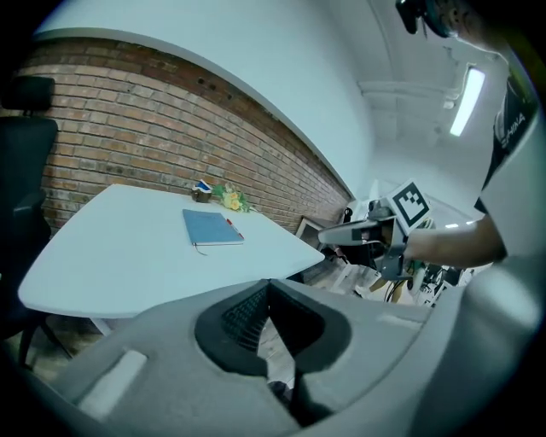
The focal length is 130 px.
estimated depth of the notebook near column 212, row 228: 38.1 centimetres
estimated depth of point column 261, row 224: 62.8 centimetres
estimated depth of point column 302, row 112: 81.7 centimetres
